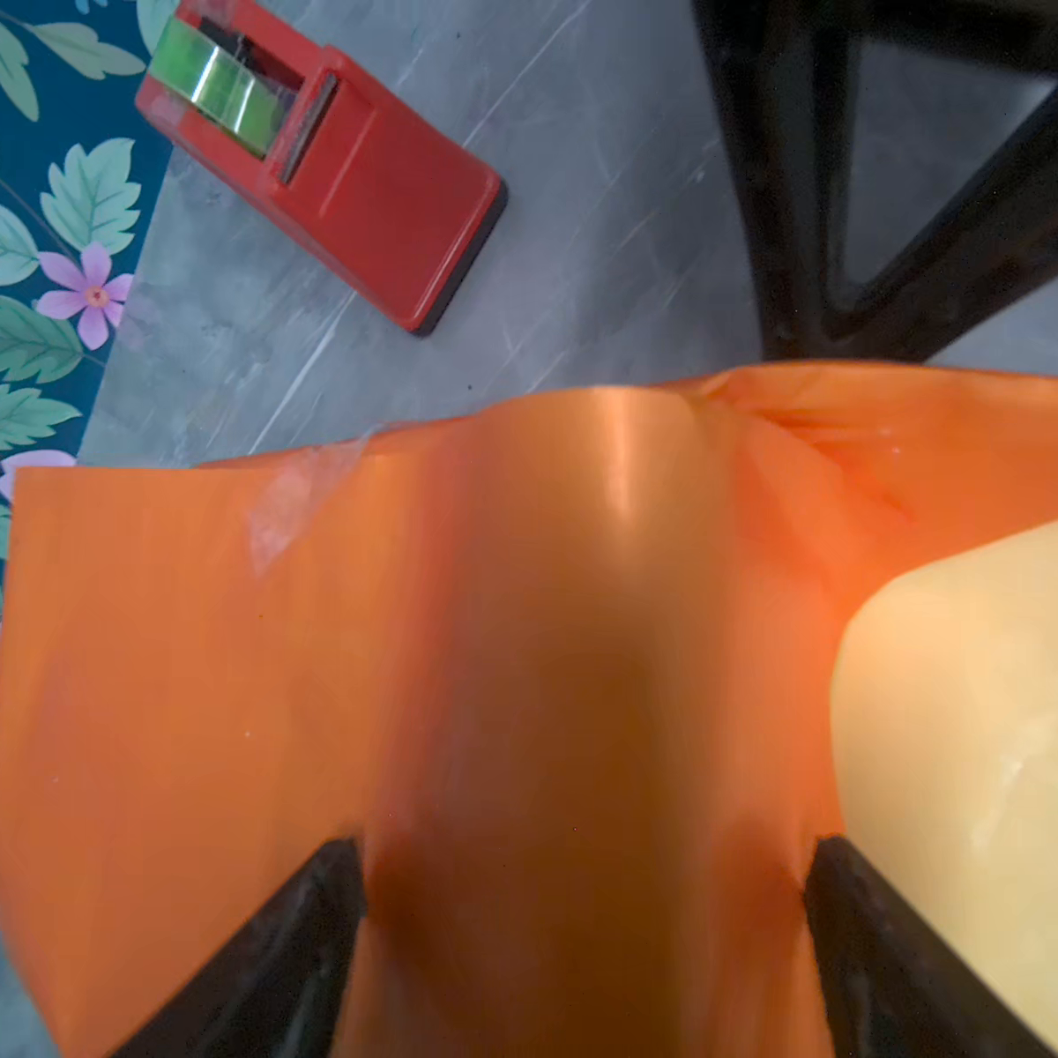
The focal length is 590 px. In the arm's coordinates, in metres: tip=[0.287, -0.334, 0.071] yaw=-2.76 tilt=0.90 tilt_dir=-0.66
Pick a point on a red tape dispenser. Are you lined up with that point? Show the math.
Red tape dispenser: at (266, 104)
Where the gripper would land if it went straight down: (715, 822)
Gap right in the image ≈ -0.125 m
Gap up in the image ≈ 0.218 m
Image right, in the arm's axes = (cos(yaw), sin(yaw)) = (cos(-2.76), sin(-2.76)) = (-0.928, -0.372)
Image up, in the arm's axes = (-sin(yaw), cos(yaw)) = (0.372, -0.928)
Move = gap right × image right + gap up × image up = -0.125 × (-0.928, -0.372) + 0.218 × (0.372, -0.928) = (0.197, -0.156) m
Goal = tip + move = (0.287, -0.334) + (0.197, -0.156) = (0.484, -0.490) m
Length of the move = √(0.197² + (-0.156)²) = 0.251 m
Lined up (within 0.02 m)? 0.251 ≥ 0.02, so no
